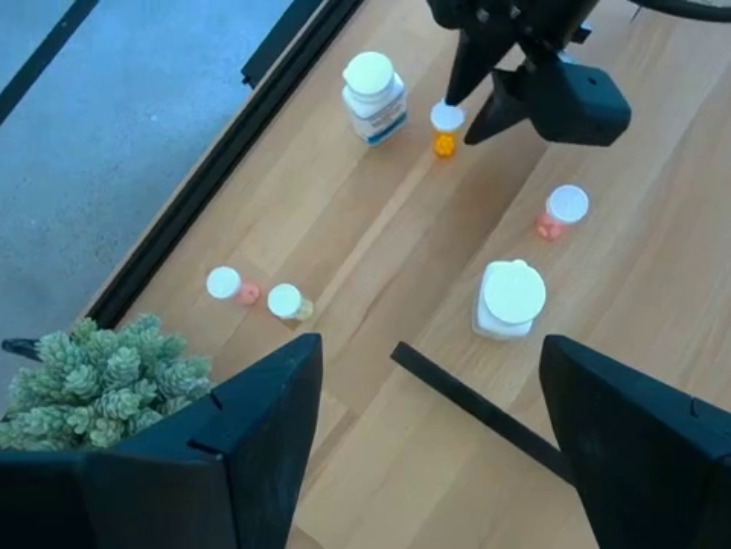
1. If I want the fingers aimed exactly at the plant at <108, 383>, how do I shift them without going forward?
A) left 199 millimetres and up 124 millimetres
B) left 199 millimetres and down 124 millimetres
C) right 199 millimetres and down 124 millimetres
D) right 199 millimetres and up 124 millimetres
B
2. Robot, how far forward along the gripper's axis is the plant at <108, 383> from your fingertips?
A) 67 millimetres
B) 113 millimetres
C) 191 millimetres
C
